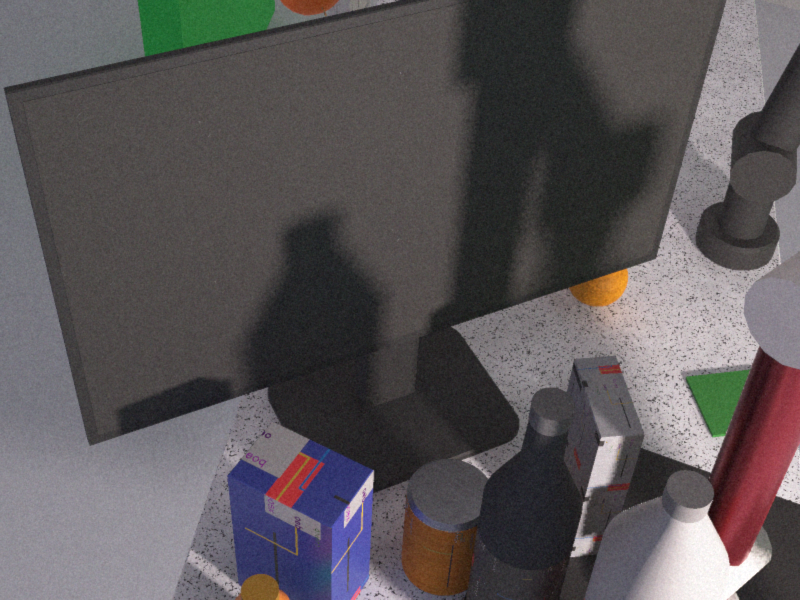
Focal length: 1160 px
Let me check the distance from the surface at (415, 421) to the bottle located at (529, 512).
32.2 cm
From the box located at (600, 445), how far is the monitor located at (352, 208)?
28.0 cm
Quick one: depth of the can located at (441, 525)?
95.6 cm
From the camera, how far is the monitor located at (352, 208)?
95.4 cm
How far is the surface at (389, 45) from the can located at (441, 525)?
38.8 cm
